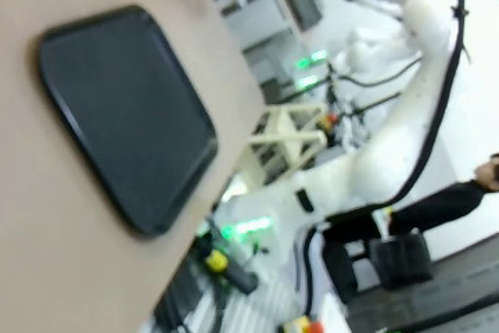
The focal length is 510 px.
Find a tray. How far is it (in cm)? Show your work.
Pixel: (125, 117)
Edge pixels: (79, 20), (186, 203)
Span in pixels = sqrt((186 - 79)^2 + (203 - 20)^2) = 212 px
Real span ≈ 26.9 cm
Depth = focal length * real span / span in pixels = 510 * 26.9 / 212 = 64.7 cm
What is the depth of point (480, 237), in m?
3.840
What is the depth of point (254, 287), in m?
1.024
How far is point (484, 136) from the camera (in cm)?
362.9
